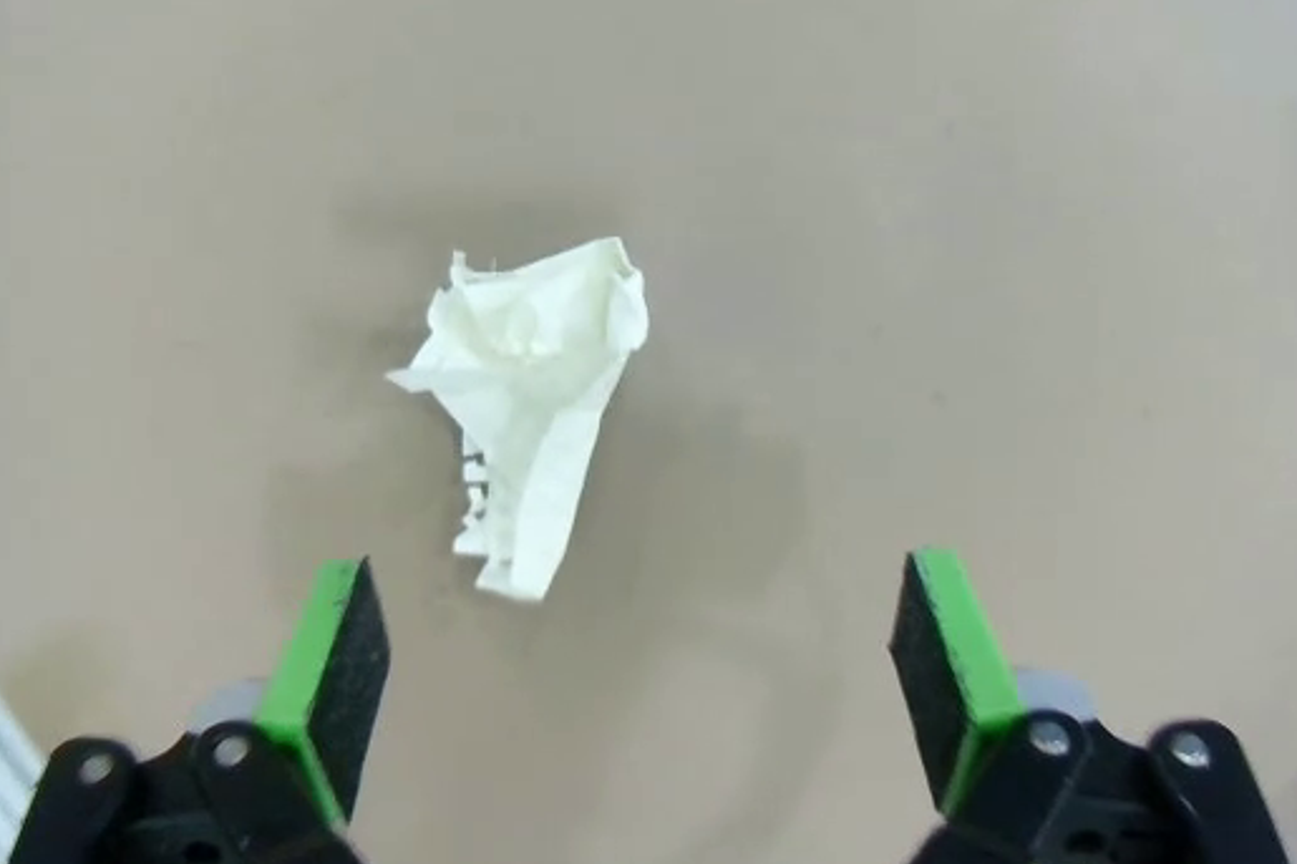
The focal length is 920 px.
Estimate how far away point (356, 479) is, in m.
0.253
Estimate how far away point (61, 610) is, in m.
0.236
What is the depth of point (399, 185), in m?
0.257
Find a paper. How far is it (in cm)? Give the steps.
Position in the image: (522, 358)
Endpoints: (414, 363), (598, 432)
Apparent size = √((598 − 414)² + (432 − 363)²) = 197 px
True size ≈ 5.4 cm
Depth = focal length × true size ÷ apparent size = 920 × 5.4 ÷ 197 = 25.2 cm
